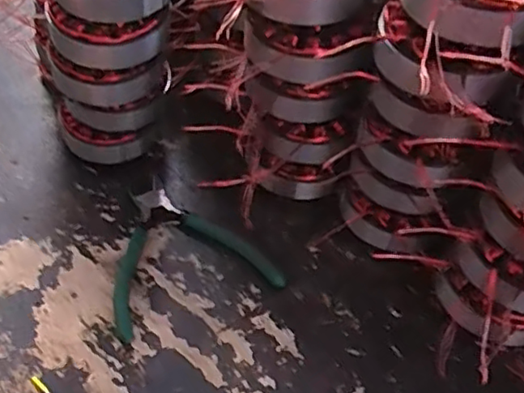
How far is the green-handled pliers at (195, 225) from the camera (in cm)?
48.7
